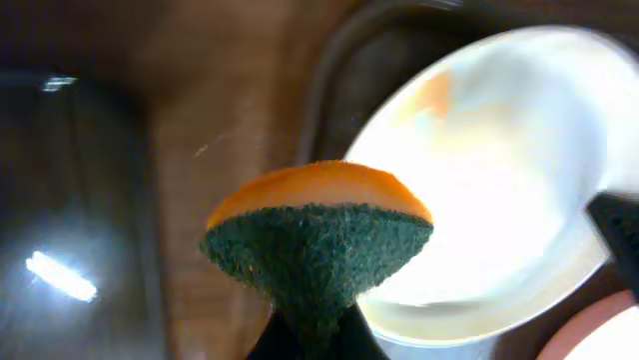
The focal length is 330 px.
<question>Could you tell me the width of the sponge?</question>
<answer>I'd estimate 1.6 inches.</answer>
